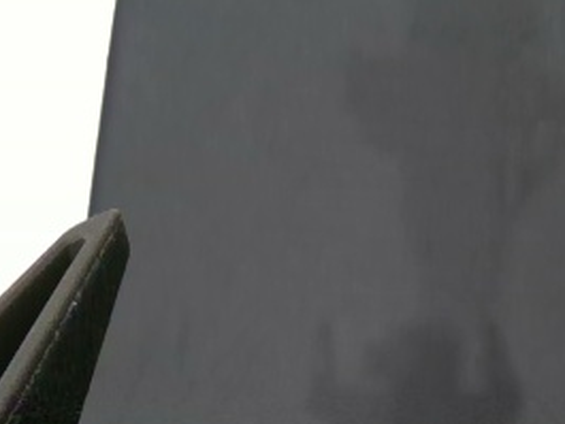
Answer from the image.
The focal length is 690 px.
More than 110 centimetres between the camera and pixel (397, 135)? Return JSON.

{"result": false}

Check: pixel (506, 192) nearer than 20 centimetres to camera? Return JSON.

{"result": false}

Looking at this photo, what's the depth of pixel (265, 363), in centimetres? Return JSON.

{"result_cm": 46.8}

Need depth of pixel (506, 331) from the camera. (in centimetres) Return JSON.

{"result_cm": 43.6}

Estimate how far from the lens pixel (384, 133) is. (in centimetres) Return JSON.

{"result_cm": 47.1}

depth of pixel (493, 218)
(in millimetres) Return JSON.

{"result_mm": 448}

